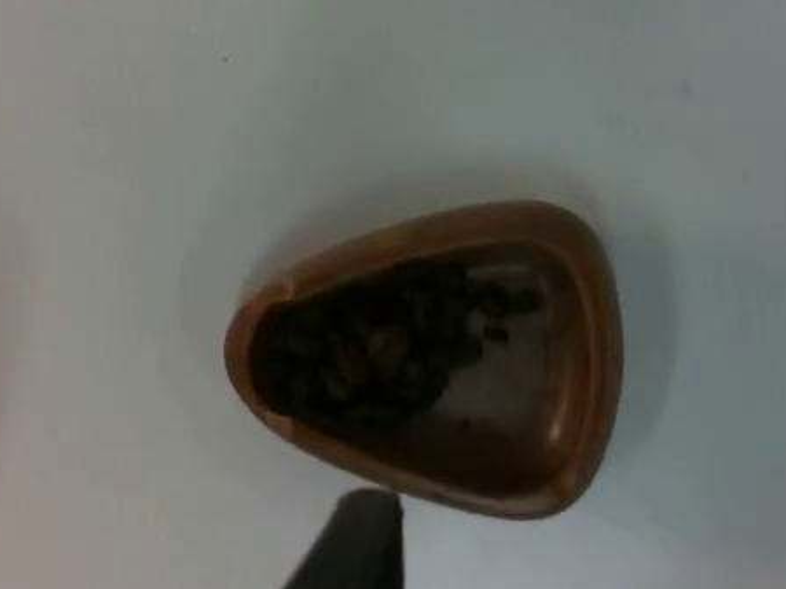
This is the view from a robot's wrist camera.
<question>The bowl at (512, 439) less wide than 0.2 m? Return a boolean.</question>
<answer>true</answer>
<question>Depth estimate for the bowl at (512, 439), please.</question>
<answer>I'd estimate 0.267 m.</answer>
